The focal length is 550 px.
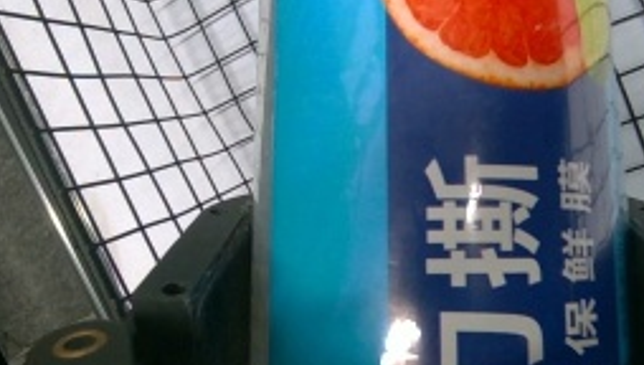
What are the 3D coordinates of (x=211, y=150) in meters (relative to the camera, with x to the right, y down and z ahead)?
(-0.036, -0.010, 0.185)

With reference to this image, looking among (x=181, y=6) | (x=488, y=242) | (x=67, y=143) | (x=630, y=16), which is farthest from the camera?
(x=67, y=143)

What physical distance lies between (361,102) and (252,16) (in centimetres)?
12.1

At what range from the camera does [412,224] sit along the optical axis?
0.066 metres

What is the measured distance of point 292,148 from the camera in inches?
2.84

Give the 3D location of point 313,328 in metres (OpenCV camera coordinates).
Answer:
(-0.001, 0.018, 0.068)

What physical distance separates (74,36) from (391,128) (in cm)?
17.3

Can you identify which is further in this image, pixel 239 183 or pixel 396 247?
pixel 239 183

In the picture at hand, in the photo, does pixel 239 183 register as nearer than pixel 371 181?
No

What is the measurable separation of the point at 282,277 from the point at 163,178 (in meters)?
0.127

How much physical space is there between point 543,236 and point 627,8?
0.106m

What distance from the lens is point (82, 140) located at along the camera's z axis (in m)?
0.217

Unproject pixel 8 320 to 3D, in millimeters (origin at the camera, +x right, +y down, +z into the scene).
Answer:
(-668, 298, 1229)

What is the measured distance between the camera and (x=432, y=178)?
6.6 centimetres

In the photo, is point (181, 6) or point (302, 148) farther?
point (181, 6)

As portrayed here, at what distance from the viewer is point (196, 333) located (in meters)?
0.070

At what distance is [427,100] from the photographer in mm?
66

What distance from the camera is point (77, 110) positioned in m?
0.214

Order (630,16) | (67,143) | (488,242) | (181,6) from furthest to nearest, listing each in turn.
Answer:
(67,143) → (181,6) → (630,16) → (488,242)

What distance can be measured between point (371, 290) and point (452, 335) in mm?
11

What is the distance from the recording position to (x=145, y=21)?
185 mm

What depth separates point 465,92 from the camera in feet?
0.216
